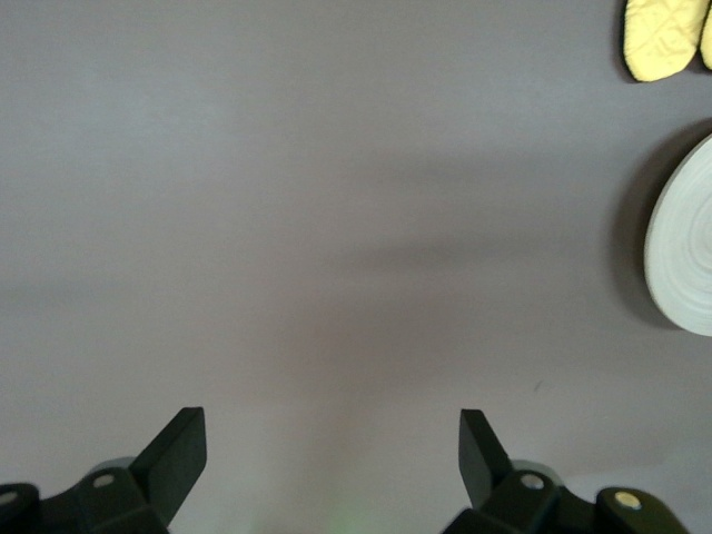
What's the range from the camera to the point at [141, 110]? Measure in inches. 18.1 in from the camera.
What's the distance between the point at [298, 472] and the point at [89, 288]? Measure in inches. The distance is about 14.6 in.
The point at [322, 516] is how far from the point at [25, 186]? Measure in inches. Around 23.0 in.
Which object lies further away from the lens, the point at [298, 472] or the point at [433, 129]? I'd go with the point at [298, 472].
I want to know how far the point at [402, 498] is from the point at [141, 110]. Measure in inches. Straight line: 24.9 in.
How far off is the point at [89, 288] from whoever took this picture? Measure in inches. Looks like 19.9 in.
What is the distance between the camera and the point at [322, 516]? Measure in inches. 25.4 in.
How far is the point at [402, 498] from where the picture was taken? Measure in inches. The depth is 25.8 in.
